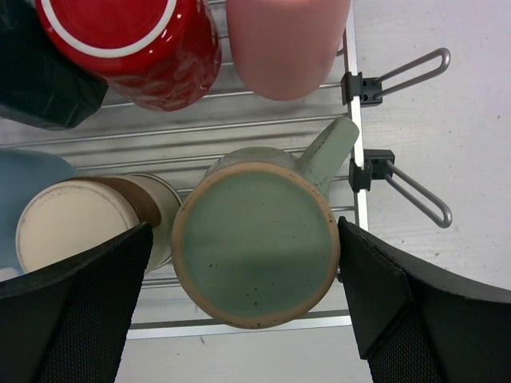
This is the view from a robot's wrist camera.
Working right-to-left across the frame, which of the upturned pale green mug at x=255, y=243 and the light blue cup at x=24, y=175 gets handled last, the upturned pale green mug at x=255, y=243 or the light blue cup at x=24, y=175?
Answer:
the light blue cup
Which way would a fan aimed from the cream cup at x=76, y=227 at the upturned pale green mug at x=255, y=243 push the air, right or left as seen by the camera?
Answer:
right
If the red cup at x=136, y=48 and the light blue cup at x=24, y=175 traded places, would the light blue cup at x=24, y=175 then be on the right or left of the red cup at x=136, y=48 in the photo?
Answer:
right
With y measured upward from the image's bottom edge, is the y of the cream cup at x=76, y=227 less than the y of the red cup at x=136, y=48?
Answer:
yes
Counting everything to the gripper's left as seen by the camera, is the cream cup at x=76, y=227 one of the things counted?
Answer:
yes
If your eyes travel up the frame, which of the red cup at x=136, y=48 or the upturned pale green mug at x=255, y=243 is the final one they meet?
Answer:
the red cup
